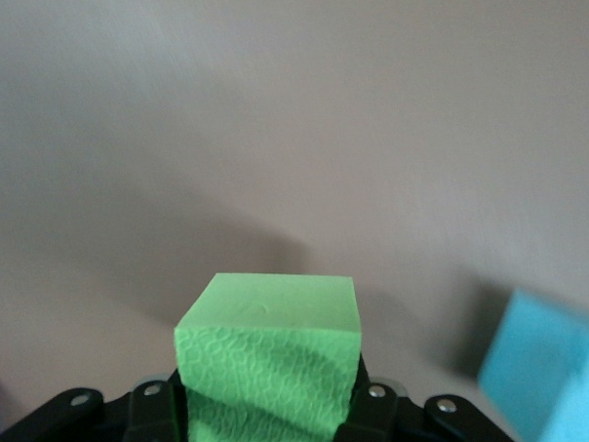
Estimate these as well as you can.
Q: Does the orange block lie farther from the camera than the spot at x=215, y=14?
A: not in view
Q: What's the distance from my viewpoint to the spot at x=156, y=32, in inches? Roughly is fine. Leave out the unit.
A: 8
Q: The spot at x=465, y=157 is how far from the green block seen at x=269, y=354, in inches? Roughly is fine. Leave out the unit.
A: 6
